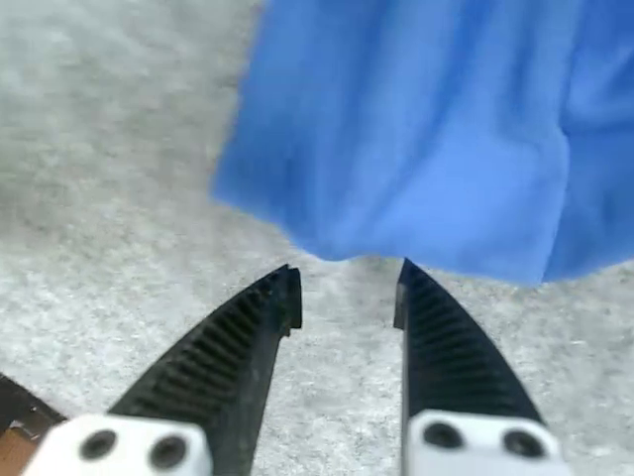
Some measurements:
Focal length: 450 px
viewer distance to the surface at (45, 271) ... 0.170 m
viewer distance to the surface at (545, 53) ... 0.102 m
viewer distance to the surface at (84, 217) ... 0.152 m
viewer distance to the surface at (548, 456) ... 0.070 m
